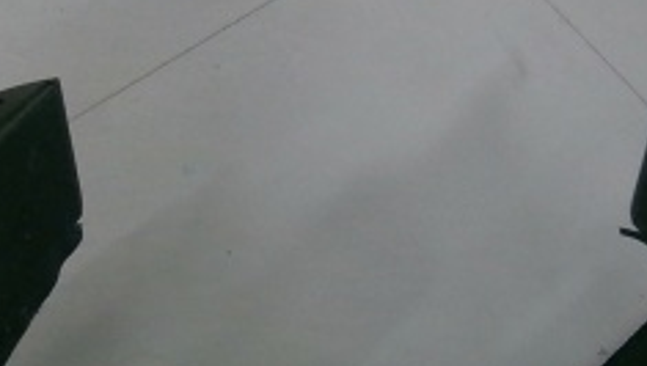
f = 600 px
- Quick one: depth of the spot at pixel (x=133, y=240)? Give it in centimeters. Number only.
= 12.3
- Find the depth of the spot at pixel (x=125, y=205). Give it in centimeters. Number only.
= 12.5
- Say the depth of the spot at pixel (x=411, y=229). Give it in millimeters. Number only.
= 128
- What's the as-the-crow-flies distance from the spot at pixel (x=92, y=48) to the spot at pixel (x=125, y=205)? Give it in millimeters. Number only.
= 39
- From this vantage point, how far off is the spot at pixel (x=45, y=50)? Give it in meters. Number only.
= 0.135
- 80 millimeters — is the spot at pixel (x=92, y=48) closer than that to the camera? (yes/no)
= no
